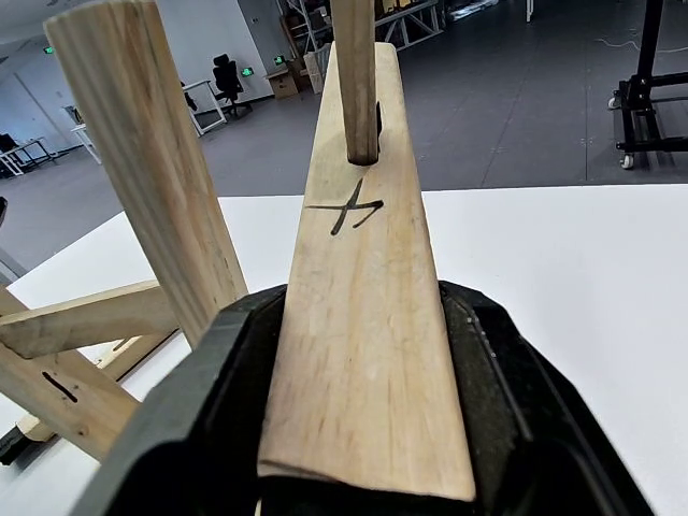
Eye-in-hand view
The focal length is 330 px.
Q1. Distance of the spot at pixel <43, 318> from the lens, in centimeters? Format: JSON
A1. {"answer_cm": 16.2}

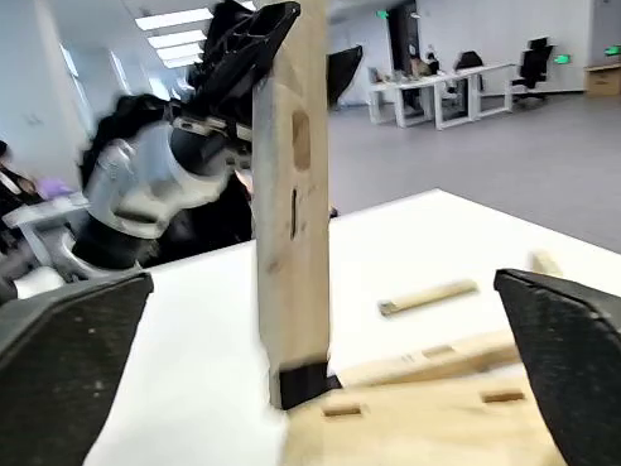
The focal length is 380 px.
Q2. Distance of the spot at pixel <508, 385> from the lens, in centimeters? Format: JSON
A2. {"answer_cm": 31.7}

